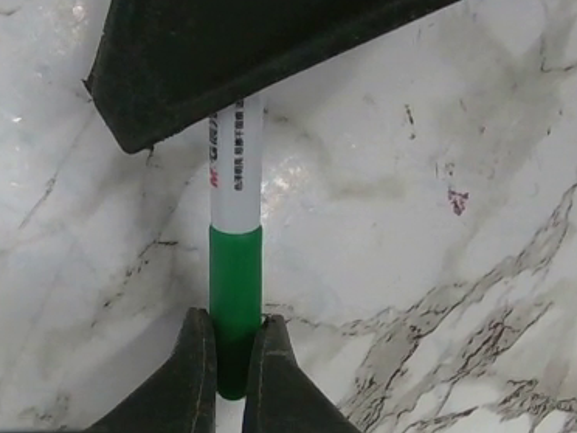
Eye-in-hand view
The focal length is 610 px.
tool tip to the green-ended marker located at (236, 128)	57 millimetres
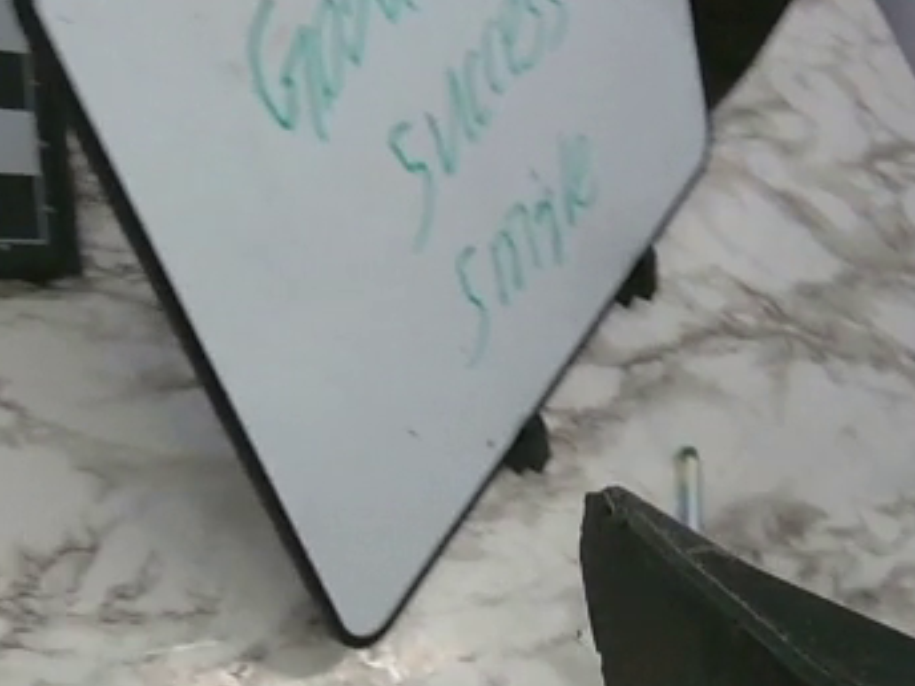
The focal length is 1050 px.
tool tip to the whiteboard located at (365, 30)	275 millimetres
